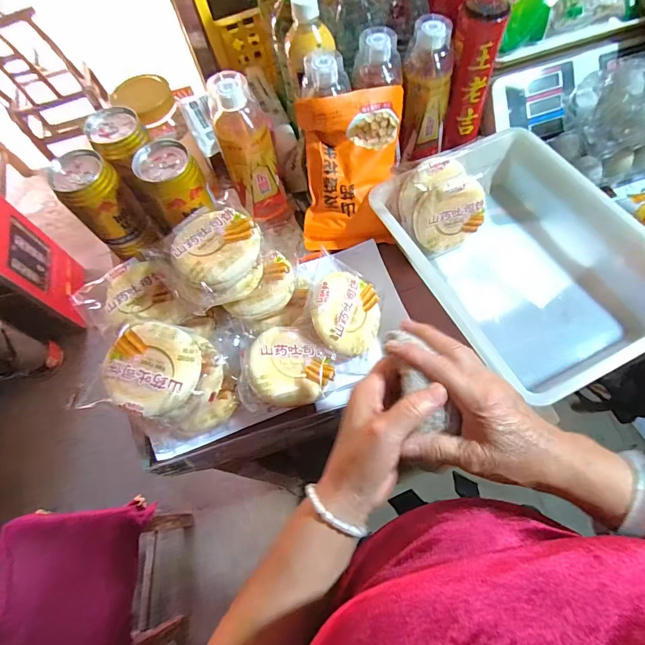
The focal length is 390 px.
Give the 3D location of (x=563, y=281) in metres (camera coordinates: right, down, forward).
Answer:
(0.308, -0.053, 0.478)

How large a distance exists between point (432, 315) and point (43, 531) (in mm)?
931

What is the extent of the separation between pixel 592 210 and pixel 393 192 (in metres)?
0.248

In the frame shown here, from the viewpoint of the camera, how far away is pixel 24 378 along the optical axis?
4.616 ft

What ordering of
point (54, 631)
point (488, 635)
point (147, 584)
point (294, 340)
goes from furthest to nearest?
1. point (147, 584)
2. point (54, 631)
3. point (294, 340)
4. point (488, 635)

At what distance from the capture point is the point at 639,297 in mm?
442

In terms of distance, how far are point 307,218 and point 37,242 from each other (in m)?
1.395

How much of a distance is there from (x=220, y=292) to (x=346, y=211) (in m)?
0.209

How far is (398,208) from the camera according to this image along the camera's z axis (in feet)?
1.669

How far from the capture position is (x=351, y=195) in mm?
515

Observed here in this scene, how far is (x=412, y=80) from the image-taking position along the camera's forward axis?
1.699 ft

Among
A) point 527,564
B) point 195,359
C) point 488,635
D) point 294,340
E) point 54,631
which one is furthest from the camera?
point 54,631

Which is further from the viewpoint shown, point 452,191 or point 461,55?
point 461,55

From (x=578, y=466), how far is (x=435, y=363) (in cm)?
11.9

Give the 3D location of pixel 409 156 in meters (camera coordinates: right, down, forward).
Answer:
(0.138, -0.257, 0.604)

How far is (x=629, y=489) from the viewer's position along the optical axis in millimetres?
247

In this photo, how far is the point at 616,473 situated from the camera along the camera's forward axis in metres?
0.253

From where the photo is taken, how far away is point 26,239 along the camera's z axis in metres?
1.448

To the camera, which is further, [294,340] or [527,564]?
[294,340]

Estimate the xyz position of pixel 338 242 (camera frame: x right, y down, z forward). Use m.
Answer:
(0.025, -0.113, 0.553)

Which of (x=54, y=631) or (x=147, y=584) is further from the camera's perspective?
(x=147, y=584)

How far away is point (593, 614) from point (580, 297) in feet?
1.287

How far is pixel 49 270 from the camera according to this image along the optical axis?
4.919 ft
